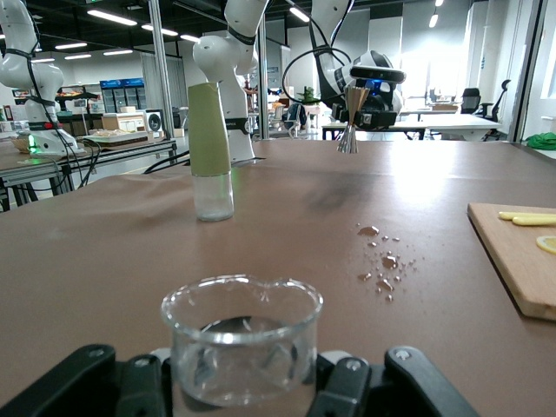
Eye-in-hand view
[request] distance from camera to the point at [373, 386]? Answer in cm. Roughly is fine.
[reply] Depth: 10 cm.
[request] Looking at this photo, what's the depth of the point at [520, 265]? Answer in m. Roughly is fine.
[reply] About 0.38 m.
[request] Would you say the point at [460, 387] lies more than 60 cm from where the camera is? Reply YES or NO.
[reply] NO.
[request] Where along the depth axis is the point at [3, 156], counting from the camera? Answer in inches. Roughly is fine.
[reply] Maybe 60 in.
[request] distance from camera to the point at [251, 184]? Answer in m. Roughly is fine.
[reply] It's about 0.85 m away.
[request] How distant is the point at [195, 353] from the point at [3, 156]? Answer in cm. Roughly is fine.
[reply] 190 cm
